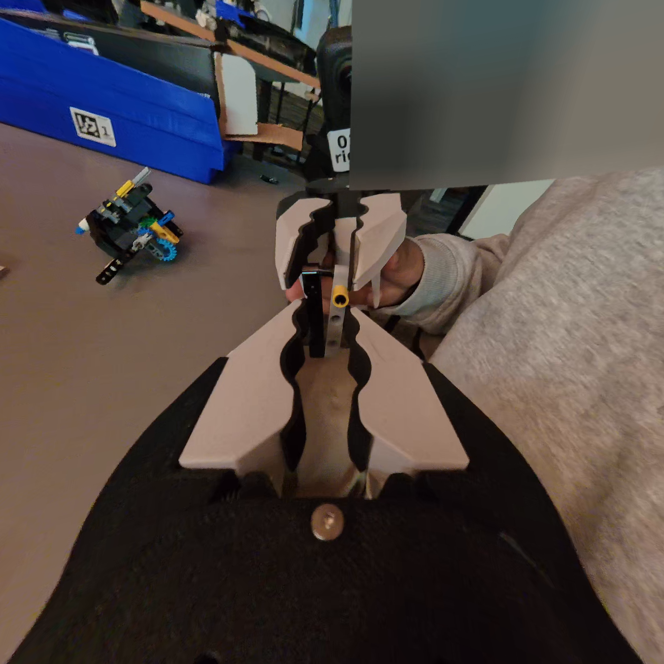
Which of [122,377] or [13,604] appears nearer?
[13,604]

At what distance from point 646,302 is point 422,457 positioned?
0.18m

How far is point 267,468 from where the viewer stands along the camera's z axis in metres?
0.07

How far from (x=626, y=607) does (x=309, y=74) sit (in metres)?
1.70

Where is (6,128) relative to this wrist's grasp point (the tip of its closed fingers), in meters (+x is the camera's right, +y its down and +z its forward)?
(-0.386, -0.226, 0.178)

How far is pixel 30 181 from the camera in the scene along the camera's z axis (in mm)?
280

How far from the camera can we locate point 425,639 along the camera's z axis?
0.04m

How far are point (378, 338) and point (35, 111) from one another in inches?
19.62

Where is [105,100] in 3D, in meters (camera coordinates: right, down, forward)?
(-0.259, -0.264, 0.318)

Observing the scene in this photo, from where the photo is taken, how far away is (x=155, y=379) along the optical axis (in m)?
0.18

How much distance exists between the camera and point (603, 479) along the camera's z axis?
0.14m

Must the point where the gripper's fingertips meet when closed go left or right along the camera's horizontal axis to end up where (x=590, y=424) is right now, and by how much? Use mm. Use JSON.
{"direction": "right", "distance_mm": 142}

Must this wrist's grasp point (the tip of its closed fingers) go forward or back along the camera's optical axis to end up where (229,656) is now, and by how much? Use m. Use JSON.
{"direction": "back", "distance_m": 0.116}

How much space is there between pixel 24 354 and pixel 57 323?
28 mm

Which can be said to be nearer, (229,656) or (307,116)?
(229,656)

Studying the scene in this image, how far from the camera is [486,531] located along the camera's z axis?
0.161 ft

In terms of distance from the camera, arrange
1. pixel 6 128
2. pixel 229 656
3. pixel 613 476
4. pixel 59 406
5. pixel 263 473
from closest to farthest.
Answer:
pixel 229 656 < pixel 263 473 < pixel 613 476 < pixel 59 406 < pixel 6 128

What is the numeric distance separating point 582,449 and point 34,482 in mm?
277

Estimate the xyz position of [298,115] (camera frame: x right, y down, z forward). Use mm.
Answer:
(-473, -3098, 3990)

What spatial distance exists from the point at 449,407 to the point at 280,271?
85 millimetres

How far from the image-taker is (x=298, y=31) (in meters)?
2.29

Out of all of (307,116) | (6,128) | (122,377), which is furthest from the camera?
(307,116)

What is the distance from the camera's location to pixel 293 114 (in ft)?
13.05

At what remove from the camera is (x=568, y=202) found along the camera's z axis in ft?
0.72

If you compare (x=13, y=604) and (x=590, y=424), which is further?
(x=590, y=424)

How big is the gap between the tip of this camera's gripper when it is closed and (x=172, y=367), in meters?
0.13

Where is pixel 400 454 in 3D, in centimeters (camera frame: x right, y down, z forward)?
(1.6, 2.9, 6.6)
